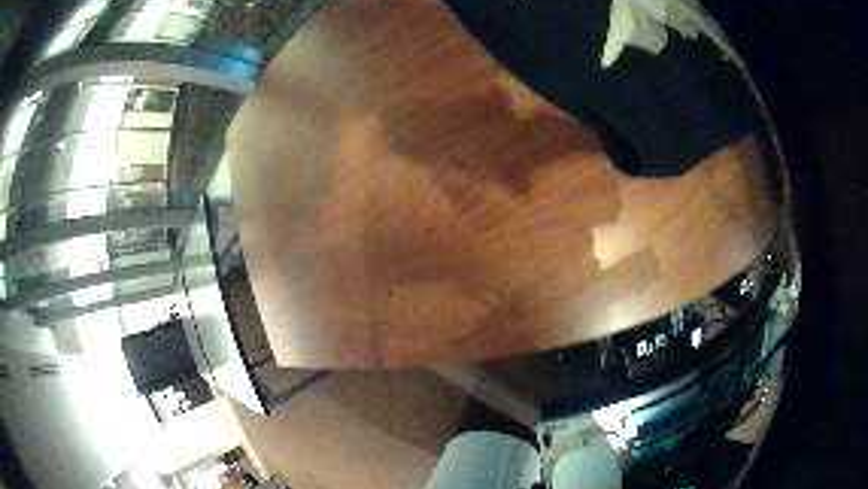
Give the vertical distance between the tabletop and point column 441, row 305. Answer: Its height is 0.0cm.
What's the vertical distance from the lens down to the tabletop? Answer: It's 20.7cm up.
